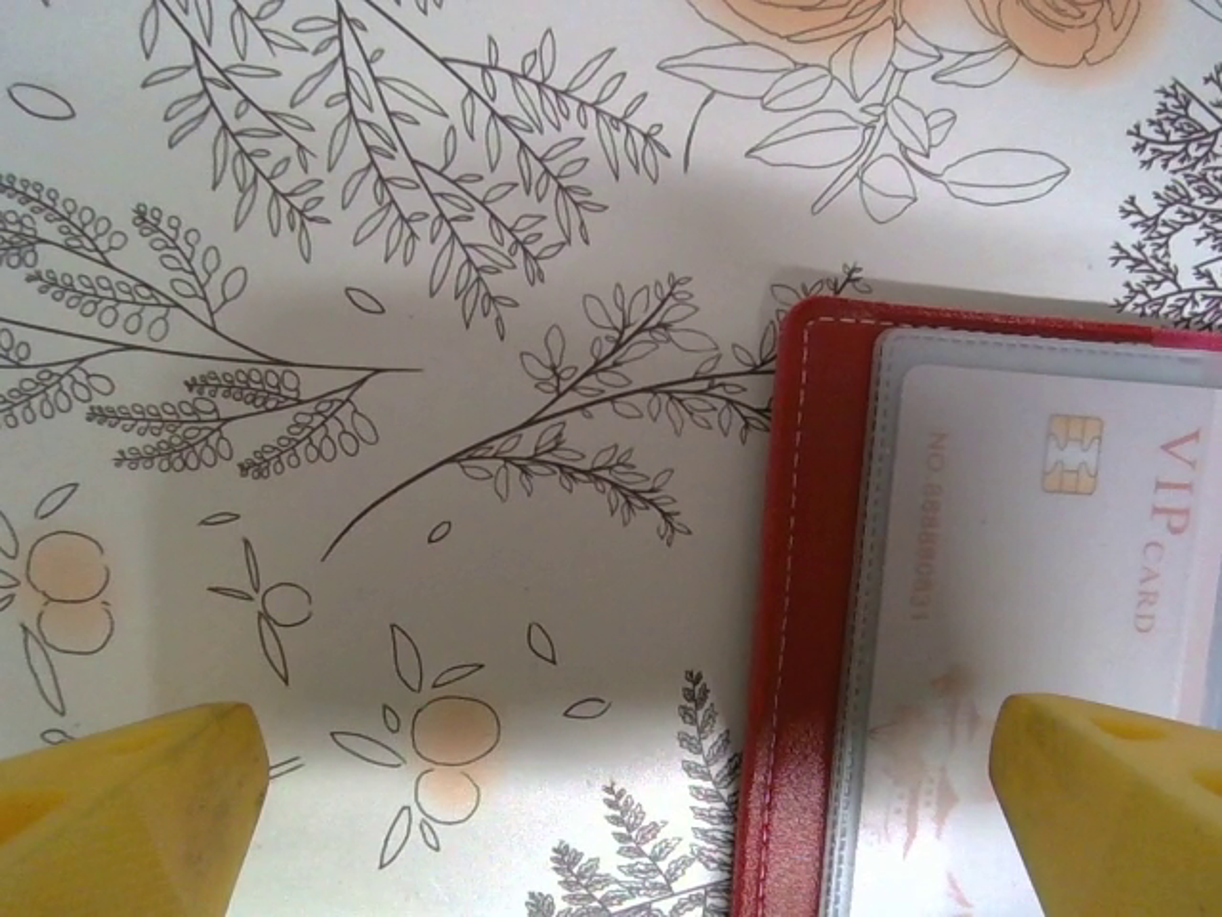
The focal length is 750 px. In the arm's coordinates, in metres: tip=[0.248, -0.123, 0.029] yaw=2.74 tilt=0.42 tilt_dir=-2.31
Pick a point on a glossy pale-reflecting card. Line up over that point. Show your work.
Glossy pale-reflecting card: pixel (1051, 545)
Spot straight below the gripper: (613, 682)
Gap right in the image ≈ 0.063 m
Gap up in the image ≈ 0.020 m
Image right, in the arm's axes = (cos(yaw), sin(yaw)) = (cos(2.74), sin(2.74)) = (-0.920, 0.391)
Image up, in the arm's axes = (-sin(yaw), cos(yaw)) = (-0.391, -0.920)
Move = gap right × image right + gap up × image up = 0.063 × (-0.920, 0.391) + 0.020 × (-0.391, -0.920) = (-0.066, 0.006) m
New position = tip + move = (0.248, -0.123) + (-0.066, 0.006) = (0.182, -0.117) m
Distance to move = √((-0.066)² + 0.006²) = 0.066 m
Lined up to begin with (within 0.02 m)? 0.066 ≥ 0.02, so no
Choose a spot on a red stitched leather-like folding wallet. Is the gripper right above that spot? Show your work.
Red stitched leather-like folding wallet: pixel (829, 335)
Spot straight below the gripper: (613, 682)
Gap right in the image ≈ 0.031 m
Gap up in the image ≈ 0.051 m
Image right, in the arm's axes = (cos(yaw), sin(yaw)) = (cos(2.74), sin(2.74)) = (-0.920, 0.391)
Image up, in the arm's axes = (-sin(yaw), cos(yaw)) = (-0.391, -0.920)
Move = gap right × image right + gap up × image up = 0.031 × (-0.920, 0.391) + 0.051 × (-0.391, -0.920) = (-0.048, -0.035) m
New position = tip + move = (0.248, -0.123) + (-0.048, -0.035) = (0.200, -0.158) m
Distance to move = √((-0.048)² + (-0.035)²) = 0.059 m
Lined up (within 0.02 m)? 0.059 ≥ 0.02, so no
